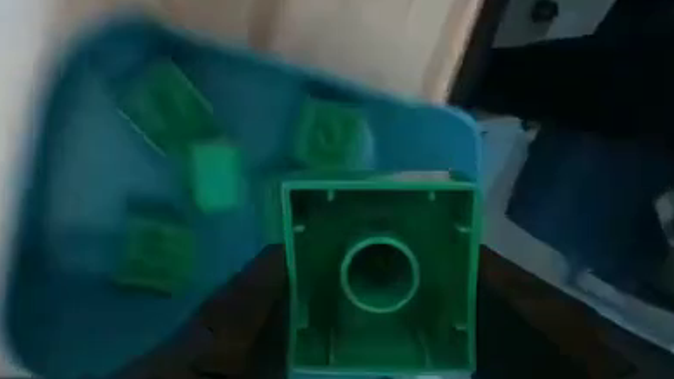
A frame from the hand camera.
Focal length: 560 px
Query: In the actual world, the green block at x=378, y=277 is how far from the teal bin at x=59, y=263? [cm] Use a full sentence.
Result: The direct distance between the green block at x=378, y=277 and the teal bin at x=59, y=263 works out to 23.5 centimetres.
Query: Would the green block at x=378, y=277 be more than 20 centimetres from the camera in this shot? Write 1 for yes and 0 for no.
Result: 0
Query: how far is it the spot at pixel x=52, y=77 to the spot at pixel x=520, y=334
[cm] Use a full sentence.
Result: The actual distance between the spot at pixel x=52, y=77 and the spot at pixel x=520, y=334 is close to 24.5 centimetres.
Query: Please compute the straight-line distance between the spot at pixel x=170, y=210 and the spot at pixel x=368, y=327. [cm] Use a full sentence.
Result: The direct distance between the spot at pixel x=170, y=210 and the spot at pixel x=368, y=327 works out to 22.3 centimetres.
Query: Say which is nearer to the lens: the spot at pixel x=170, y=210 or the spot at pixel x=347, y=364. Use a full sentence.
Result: Out of the spot at pixel x=170, y=210 and the spot at pixel x=347, y=364, closest to the camera is the spot at pixel x=347, y=364.
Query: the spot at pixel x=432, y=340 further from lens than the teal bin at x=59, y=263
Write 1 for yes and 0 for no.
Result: 0
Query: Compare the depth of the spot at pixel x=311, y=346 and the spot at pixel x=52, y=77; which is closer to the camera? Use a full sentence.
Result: Between the spot at pixel x=52, y=77 and the spot at pixel x=311, y=346, the nearer to the camera turns out to be the spot at pixel x=311, y=346.
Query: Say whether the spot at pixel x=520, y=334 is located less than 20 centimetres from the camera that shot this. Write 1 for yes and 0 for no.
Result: 1
